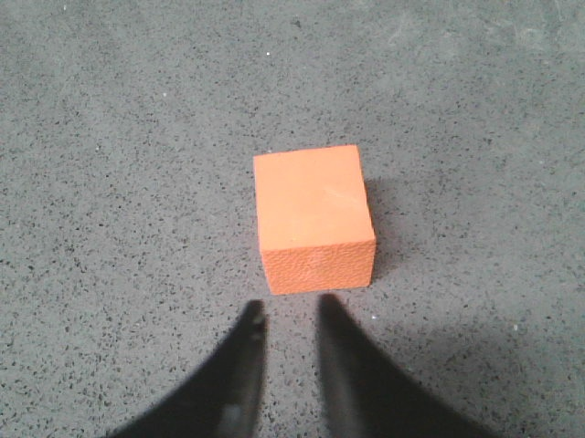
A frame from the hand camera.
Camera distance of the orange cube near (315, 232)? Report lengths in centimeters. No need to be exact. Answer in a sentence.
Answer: The camera is separated from the orange cube near (315, 232) by 23cm.
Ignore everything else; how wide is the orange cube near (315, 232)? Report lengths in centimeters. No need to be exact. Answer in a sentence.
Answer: To fit around the orange cube near (315, 232), the fingers should spread 6cm.
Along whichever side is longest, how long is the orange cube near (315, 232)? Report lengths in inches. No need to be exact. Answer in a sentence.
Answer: The object referred to as the orange cube near (315, 232) is roughly 3in long.
